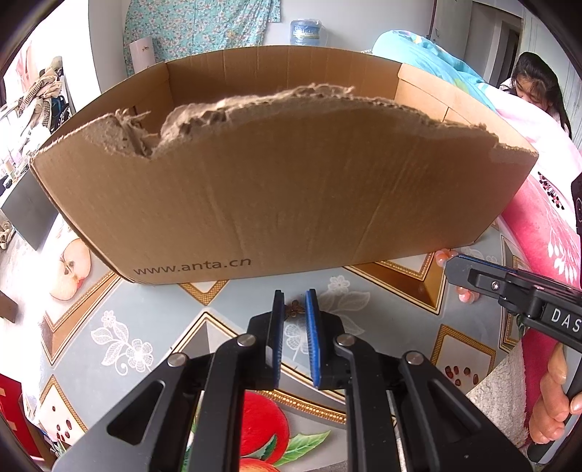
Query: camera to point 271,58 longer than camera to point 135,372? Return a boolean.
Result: True
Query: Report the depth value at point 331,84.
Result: 218 mm
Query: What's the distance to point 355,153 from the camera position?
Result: 70 mm
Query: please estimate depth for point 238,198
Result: 80 mm
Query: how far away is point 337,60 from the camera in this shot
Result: 191 mm
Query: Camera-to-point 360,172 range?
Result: 77 mm
